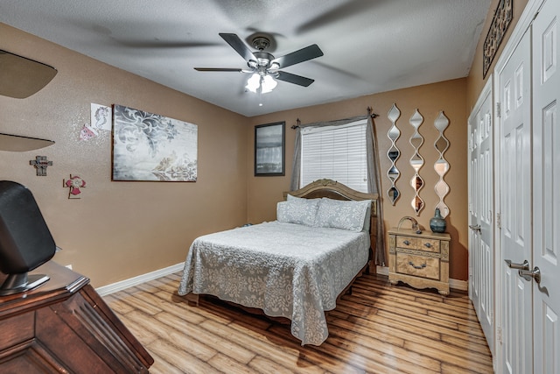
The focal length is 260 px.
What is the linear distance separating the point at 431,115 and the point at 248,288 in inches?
124

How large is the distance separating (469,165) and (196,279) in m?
3.28

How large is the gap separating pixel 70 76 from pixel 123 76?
0.57 m

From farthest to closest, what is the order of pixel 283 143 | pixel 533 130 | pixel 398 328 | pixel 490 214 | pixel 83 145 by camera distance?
pixel 283 143 > pixel 83 145 > pixel 398 328 > pixel 490 214 > pixel 533 130

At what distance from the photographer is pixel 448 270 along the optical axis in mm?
2955

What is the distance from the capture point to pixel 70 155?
267 centimetres

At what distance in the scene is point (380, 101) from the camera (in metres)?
3.77

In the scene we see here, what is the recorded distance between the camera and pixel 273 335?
87.3 inches

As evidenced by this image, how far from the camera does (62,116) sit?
2.60 m

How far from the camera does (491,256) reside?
189 centimetres

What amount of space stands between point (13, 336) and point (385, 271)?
3.89m

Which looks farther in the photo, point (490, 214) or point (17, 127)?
point (17, 127)

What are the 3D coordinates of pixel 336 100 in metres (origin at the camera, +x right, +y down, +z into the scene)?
(0.90, -1.38, 4.09)

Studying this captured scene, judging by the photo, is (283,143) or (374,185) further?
(283,143)

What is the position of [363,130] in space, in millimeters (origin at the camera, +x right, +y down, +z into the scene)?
(1275, -868, 3918)

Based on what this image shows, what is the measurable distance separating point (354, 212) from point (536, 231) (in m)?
2.36

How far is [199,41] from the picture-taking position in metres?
2.45

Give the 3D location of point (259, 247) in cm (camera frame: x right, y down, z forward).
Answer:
(-20, 58, 245)

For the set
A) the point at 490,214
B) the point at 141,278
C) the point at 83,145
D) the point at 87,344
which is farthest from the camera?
the point at 141,278

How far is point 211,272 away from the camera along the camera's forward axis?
2637mm

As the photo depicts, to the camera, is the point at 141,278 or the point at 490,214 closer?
the point at 490,214

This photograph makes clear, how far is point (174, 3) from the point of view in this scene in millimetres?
1952

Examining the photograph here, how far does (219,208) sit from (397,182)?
2886 mm
